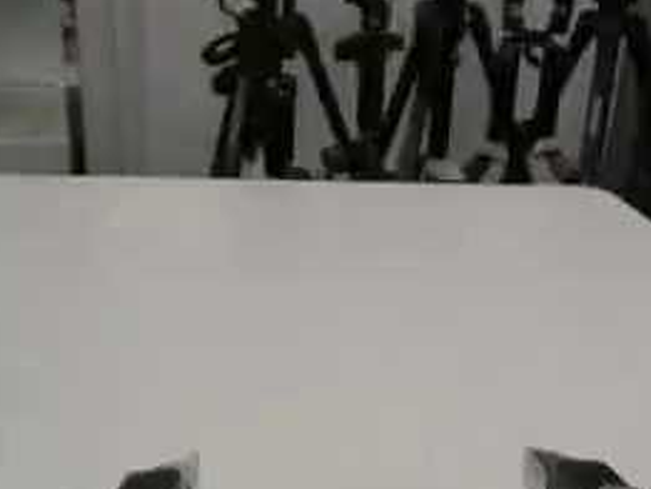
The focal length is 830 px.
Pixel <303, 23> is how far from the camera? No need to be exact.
About 112 cm from the camera.
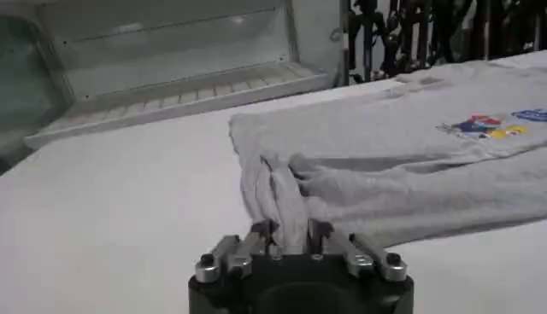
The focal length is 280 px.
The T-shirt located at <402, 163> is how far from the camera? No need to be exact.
About 30 cm from the camera.
